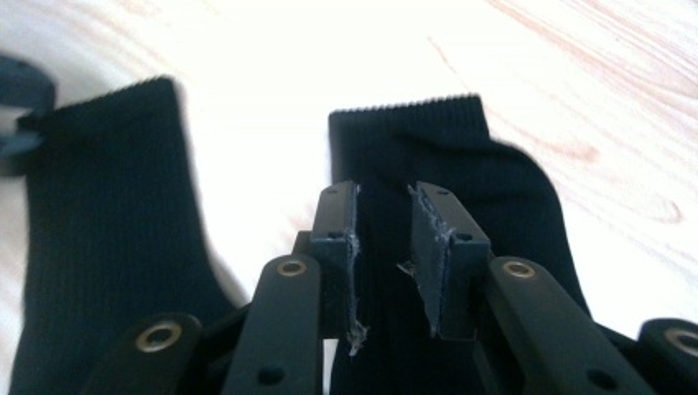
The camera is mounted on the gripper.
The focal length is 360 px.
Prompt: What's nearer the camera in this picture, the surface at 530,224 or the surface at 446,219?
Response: surface at 446,219

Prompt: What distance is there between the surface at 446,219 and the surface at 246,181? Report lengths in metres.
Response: 0.107

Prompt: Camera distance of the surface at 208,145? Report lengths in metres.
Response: 0.169

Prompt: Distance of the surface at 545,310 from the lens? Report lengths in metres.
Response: 0.059

